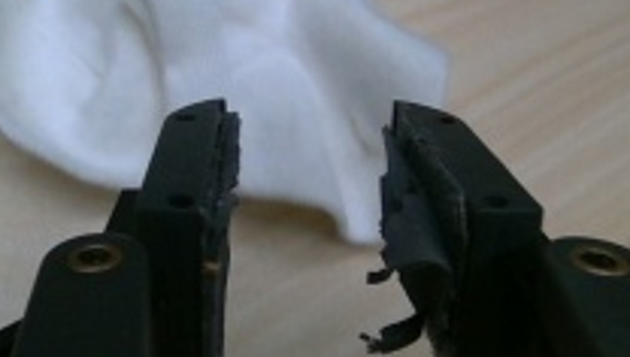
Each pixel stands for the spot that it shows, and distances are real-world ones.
[INFO] straight-line distance the spot at pixel [501, 352] to the spot at pixel [240, 210]: 88 millimetres
[INFO] depth reading for the spot at pixel [89, 10]: 156 millimetres
[INFO] distance from camera to the spot at pixel [501, 352]: 73 millimetres
[INFO] the spot at pixel [380, 80] camera distance: 148 millimetres
[INFO] the spot at pixel [240, 210] camera distance: 152 millimetres
[INFO] the spot at pixel [198, 80]–the spot at pixel [159, 37] distance: 13 millimetres
[INFO] the spot at pixel [37, 71] depth: 148 millimetres
